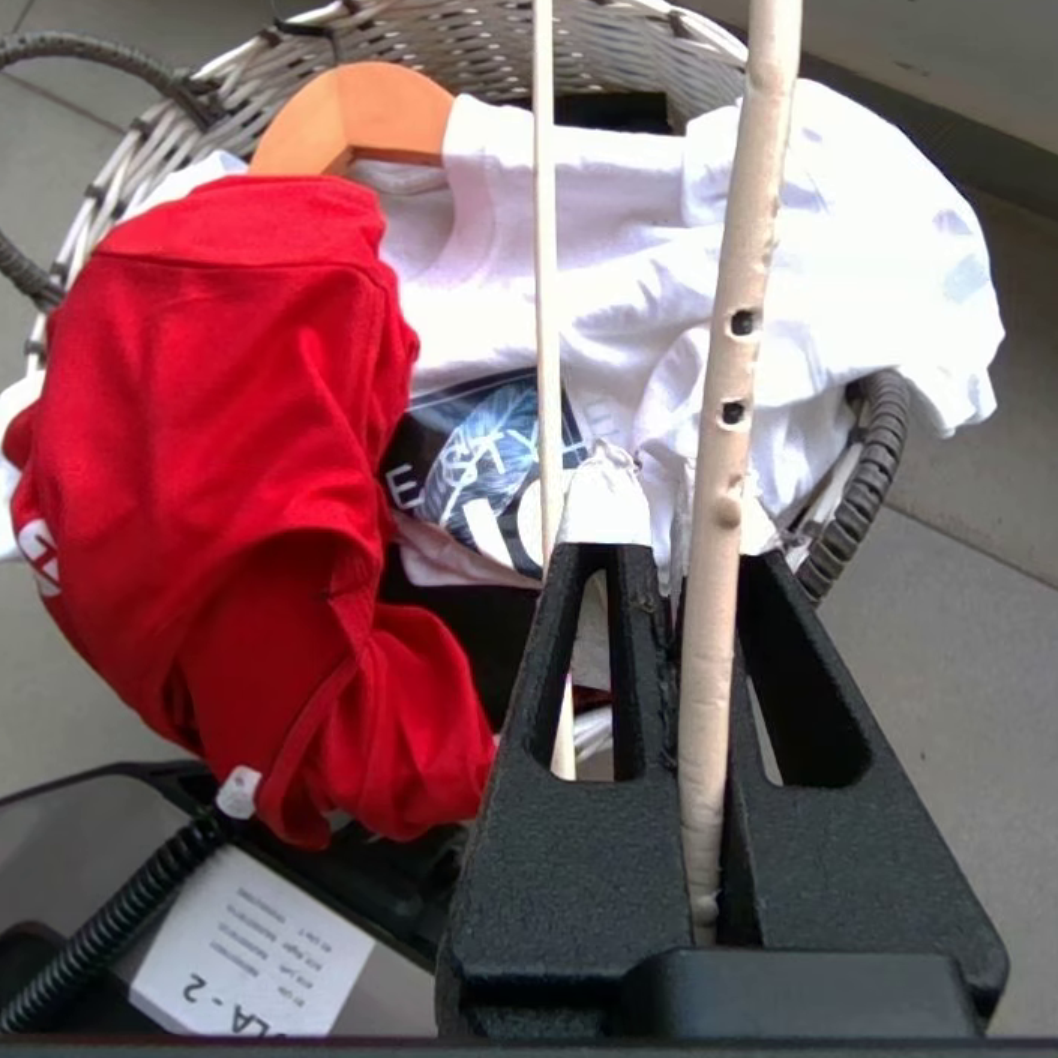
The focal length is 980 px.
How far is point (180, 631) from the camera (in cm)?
34.1
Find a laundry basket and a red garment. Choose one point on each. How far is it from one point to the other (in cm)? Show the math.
Laundry basket: at (434, 24), depth ≈ 43.9 cm
Red garment: at (194, 444), depth ≈ 32.7 cm
Gap across the image ≈ 20.9 cm
Depth gap = 43.9 − 32.7 = 11.2 cm
Distance = √(gap across the image² + depth gap²) = √(20.9² + 11.2²) = 23.7 cm
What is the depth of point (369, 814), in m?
0.369
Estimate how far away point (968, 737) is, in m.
0.655
